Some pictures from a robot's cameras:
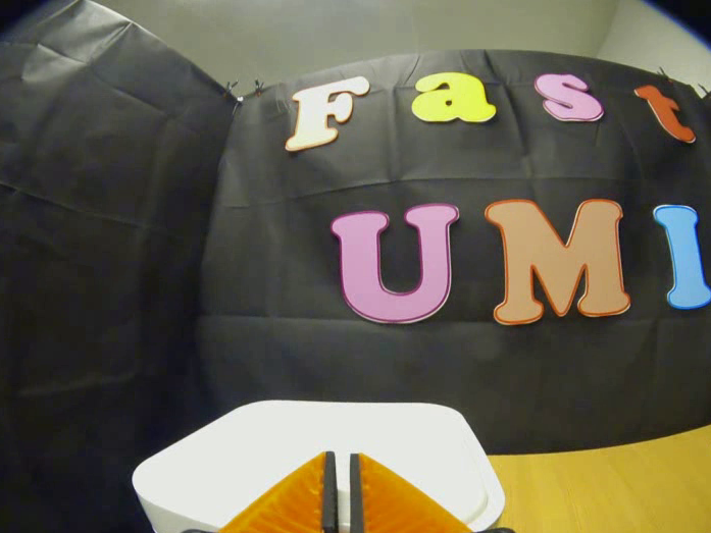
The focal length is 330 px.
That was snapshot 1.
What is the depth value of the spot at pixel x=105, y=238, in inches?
20.0 inches
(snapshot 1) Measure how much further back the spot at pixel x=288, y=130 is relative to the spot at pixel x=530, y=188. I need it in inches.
10.8 inches
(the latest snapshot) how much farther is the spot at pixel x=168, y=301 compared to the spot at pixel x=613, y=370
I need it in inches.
6.8 inches
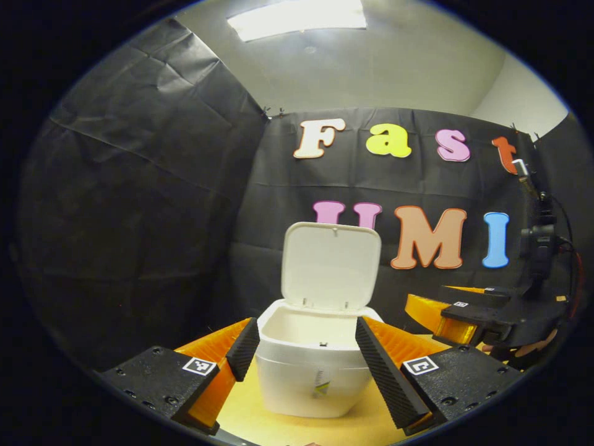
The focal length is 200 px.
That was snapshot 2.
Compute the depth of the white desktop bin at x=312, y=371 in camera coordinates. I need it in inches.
8.2 inches
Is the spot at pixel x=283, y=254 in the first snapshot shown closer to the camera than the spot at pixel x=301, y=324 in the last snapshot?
No
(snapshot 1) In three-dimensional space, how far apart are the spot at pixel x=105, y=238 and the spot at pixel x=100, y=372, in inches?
12.0 inches
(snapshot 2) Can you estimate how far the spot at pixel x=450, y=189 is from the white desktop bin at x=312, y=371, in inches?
36.0 inches
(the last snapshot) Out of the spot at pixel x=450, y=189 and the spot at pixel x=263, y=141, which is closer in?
The spot at pixel x=450, y=189
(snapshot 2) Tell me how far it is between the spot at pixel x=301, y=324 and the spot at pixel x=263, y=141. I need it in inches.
43.6 inches
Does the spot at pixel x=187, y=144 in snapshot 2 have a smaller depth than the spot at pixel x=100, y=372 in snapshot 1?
No
